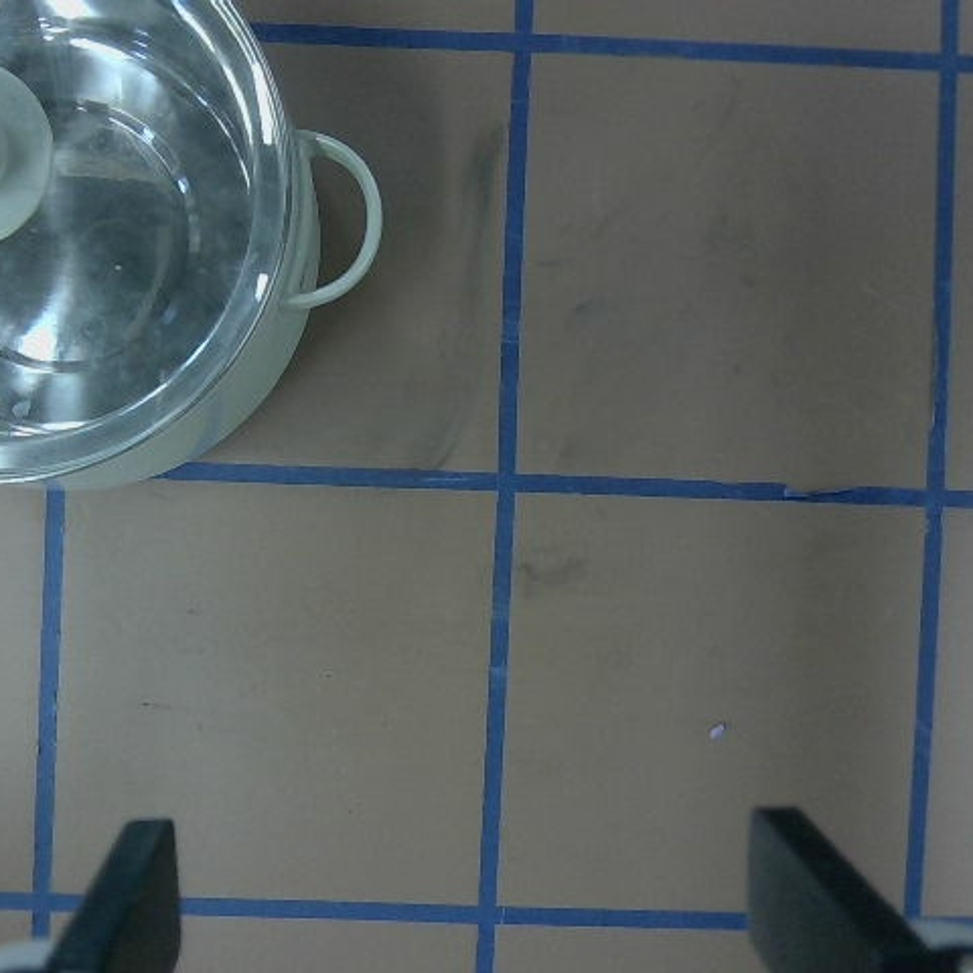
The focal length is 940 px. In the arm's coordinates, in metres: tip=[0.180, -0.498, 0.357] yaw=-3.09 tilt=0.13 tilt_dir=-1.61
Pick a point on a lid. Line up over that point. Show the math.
Lid: pixel (13, 211)
Spot straight below the gripper: (404, 616)
Gap right in the image ≈ -0.142 m
Gap up in the image ≈ 0.167 m
Image right, in the arm's axes = (cos(yaw), sin(yaw)) = (cos(-3.09), sin(-3.09)) = (-0.999, -0.052)
Image up, in the arm's axes = (-sin(yaw), cos(yaw)) = (0.052, -0.999)
Move = gap right × image right + gap up × image up = -0.142 × (-0.999, -0.052) + 0.167 × (0.052, -0.999) = (0.151, -0.159) m
Goal = tip + move = (0.180, -0.498) + (0.151, -0.159) = (0.331, -0.657) m
Length of the move = √(0.151² + (-0.159)²) = 0.219 m
Already lined up (within 0.02 m)? 0.219 ≥ 0.02, so no
